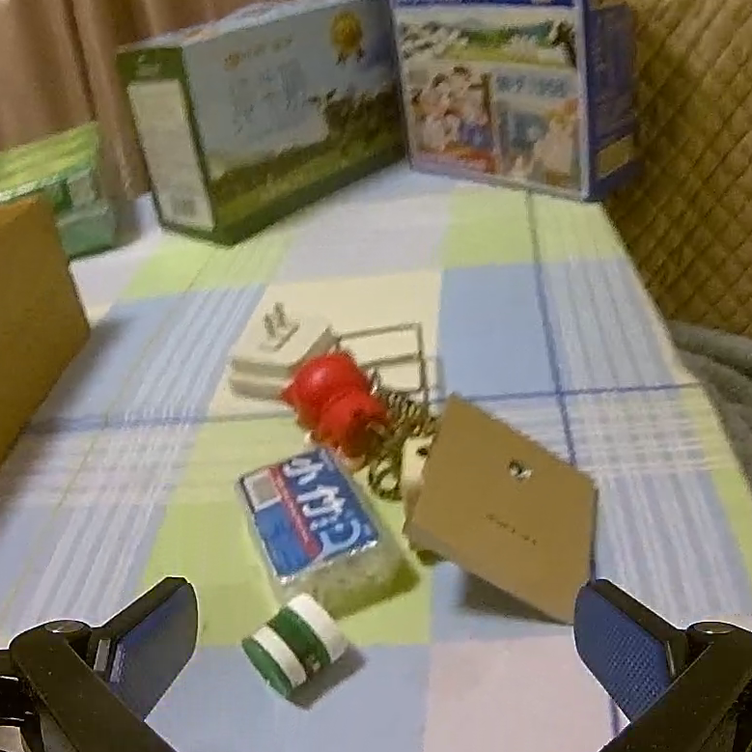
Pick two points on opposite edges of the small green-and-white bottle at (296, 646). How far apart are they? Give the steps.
Real size ≈ 3.1 cm
Edges: (272, 618), (320, 675)
Size in pixels = √((320 − 272)² + (675 − 618)²) = 75 px
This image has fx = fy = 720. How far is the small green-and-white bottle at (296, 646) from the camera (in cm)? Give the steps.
Distance = focal length × real size ÷ size in pixels = 720 × 3.1 ÷ 75 = 29.8 cm
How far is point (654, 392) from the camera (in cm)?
41.7
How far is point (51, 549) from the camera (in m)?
0.37
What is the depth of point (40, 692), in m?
0.07
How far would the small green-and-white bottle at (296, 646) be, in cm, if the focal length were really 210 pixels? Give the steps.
Distance = focal length × real size ÷ size in pixels = 210 × 3.1 ÷ 75 = 8.7 cm
